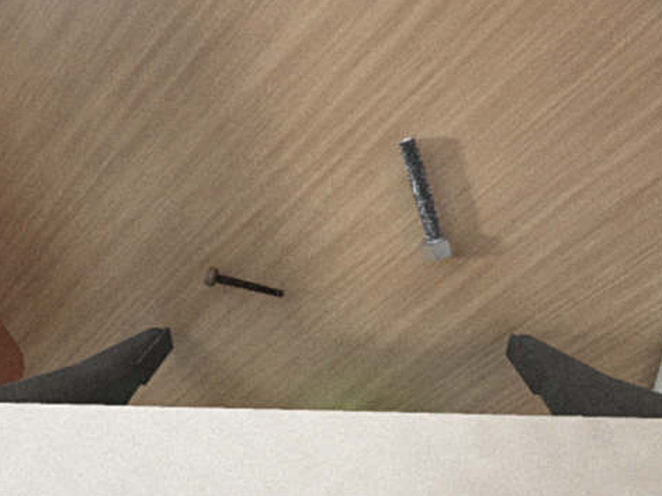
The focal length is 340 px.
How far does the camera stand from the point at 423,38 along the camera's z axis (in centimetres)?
8.2

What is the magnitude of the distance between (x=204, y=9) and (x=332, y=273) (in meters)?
0.073

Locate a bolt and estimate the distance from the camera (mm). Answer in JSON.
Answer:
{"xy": [239, 283], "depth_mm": 99}

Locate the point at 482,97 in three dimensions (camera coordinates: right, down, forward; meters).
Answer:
(0.038, -0.038, 0.086)

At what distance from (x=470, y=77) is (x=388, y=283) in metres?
0.058

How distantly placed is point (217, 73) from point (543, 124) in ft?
0.274

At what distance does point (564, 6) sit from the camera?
0.080m

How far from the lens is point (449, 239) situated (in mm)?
91

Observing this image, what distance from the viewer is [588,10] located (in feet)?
0.262

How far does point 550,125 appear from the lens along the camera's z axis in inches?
3.46

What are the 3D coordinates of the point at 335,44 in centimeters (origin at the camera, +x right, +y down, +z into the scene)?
(0.1, -4.9, 8.3)

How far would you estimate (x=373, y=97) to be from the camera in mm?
87

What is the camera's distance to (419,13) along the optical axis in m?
0.081

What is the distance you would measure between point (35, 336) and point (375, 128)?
0.125 metres

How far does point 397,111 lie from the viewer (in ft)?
0.287
